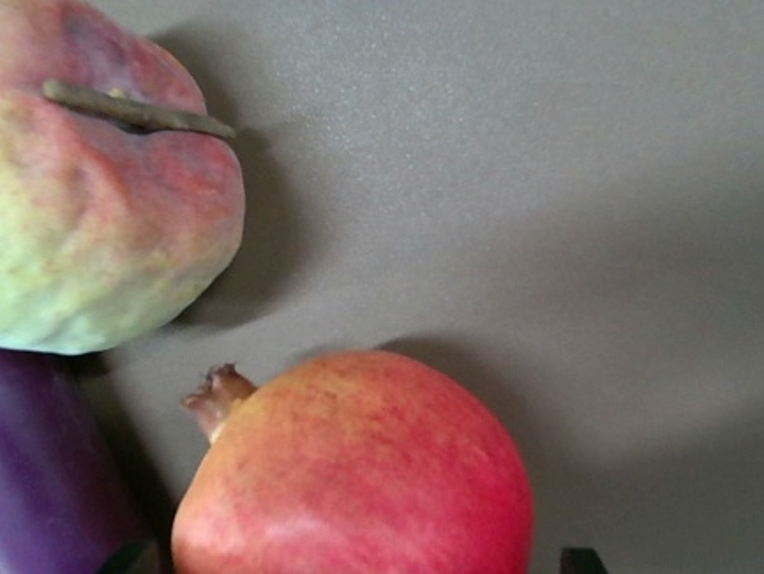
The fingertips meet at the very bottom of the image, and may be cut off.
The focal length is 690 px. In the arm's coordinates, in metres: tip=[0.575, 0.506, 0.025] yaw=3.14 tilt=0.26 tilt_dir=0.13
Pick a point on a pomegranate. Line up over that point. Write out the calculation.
Pomegranate: at (353, 534)
Where the gripper would land: (365, 560)
Gap right in the image ≈ 0.011 m
Gap up in the image ≈ 0.027 m
Image right, in the arm's axes = (cos(yaw), sin(yaw)) = (cos(3.14), sin(3.14)) = (-1.000, 0.002)
Image up, in the arm's axes = (-sin(yaw), cos(yaw)) = (-0.002, -1.000)
Move = gap right × image right + gap up × image up = 0.011 × (-1.000, 0.002) + 0.027 × (-0.002, -1.000) = (-0.011, -0.027) m
Target = tip + move = (0.575, 0.506) + (-0.011, -0.027) = (0.564, 0.479) m
Length of the move = √((-0.011)² + (-0.027)²) = 0.029 m
Already lined up (within 0.02 m)? 0.029 ≥ 0.02, so no
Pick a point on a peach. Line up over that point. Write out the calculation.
Peach: at (55, 228)
Where the gripper would land: (365, 560)
Gap right in the image ≈ -0.045 m
Gap up in the image ≈ 0.081 m
Image right, in the arm's axes = (cos(yaw), sin(yaw)) = (cos(3.14), sin(3.14)) = (-1.000, 0.002)
Image up, in the arm's axes = (-sin(yaw), cos(yaw)) = (-0.002, -1.000)
Move = gap right × image right + gap up × image up = -0.045 × (-1.000, 0.002) + 0.081 × (-0.002, -1.000) = (0.045, -0.081) m
Target = tip + move = (0.575, 0.506) + (0.045, -0.081) = (0.620, 0.425) m
Length of the move = √(0.045² + (-0.081)²) = 0.093 m
Already lined up (within 0.02 m)? 0.093 ≥ 0.02, so no
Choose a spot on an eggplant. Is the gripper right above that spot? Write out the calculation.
Eggplant: at (4, 424)
Where the gripper would land: (365, 560)
Gap right in the image ≈ -0.092 m
Gap up in the image ≈ 0.032 m
Image right, in the arm's axes = (cos(yaw), sin(yaw)) = (cos(3.14), sin(3.14)) = (-1.000, 0.002)
Image up, in the arm's axes = (-sin(yaw), cos(yaw)) = (-0.002, -1.000)
Move = gap right × image right + gap up × image up = -0.092 × (-1.000, 0.002) + 0.032 × (-0.002, -1.000) = (0.092, -0.032) m
Target = tip + move = (0.575, 0.506) + (0.092, -0.032) = (0.667, 0.474) m
Length of the move = √(0.092² + (-0.032)²) = 0.097 m
Lined up (within 0.02 m)? 0.097 ≥ 0.02, so no
